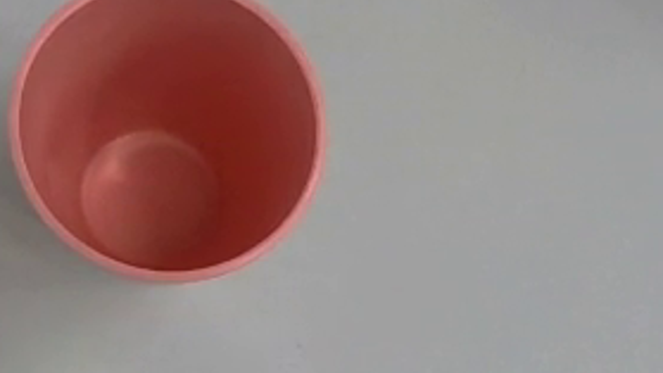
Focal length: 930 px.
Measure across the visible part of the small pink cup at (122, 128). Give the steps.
Physical span ≈ 7.8 cm
Endpoints: (10, 128), (321, 128)
Span in pixels = 321 − 10 = 311 px
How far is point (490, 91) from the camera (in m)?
0.359
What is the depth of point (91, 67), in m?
0.261
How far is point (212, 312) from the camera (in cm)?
33.3
